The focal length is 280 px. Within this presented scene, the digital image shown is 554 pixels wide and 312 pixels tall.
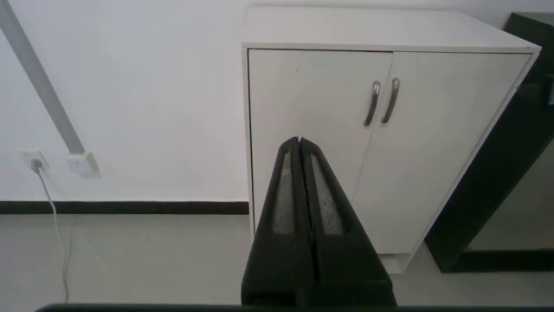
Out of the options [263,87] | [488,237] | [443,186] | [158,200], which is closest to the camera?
[263,87]

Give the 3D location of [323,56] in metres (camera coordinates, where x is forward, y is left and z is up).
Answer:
(0.461, -0.077, 0.169)

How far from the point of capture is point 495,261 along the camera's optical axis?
3.300 ft

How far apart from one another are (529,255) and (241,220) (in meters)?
1.055

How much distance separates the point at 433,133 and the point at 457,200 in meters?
0.412

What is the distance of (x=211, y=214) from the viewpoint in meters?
1.110

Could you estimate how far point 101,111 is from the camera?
82.4cm

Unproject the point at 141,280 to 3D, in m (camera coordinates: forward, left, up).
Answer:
(0.929, 0.442, -0.391)

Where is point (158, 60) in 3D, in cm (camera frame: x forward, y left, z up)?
(73.4, 30.5, 26.1)

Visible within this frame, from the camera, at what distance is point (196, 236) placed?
1.046 m

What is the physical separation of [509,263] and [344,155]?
892 mm

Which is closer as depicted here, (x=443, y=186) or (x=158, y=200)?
(x=443, y=186)

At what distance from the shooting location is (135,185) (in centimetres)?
101.8

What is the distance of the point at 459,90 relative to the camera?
517 millimetres

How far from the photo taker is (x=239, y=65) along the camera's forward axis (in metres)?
0.726

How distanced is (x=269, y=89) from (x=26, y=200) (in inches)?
43.78

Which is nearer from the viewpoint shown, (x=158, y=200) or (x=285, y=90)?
(x=285, y=90)

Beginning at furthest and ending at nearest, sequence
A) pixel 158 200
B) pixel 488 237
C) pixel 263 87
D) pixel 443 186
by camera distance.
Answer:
1. pixel 158 200
2. pixel 488 237
3. pixel 443 186
4. pixel 263 87

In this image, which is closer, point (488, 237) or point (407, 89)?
point (407, 89)

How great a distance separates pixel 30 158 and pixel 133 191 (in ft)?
1.076

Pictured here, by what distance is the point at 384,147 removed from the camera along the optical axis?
0.593m

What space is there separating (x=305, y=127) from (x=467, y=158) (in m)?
0.379

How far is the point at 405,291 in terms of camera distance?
37.12 inches
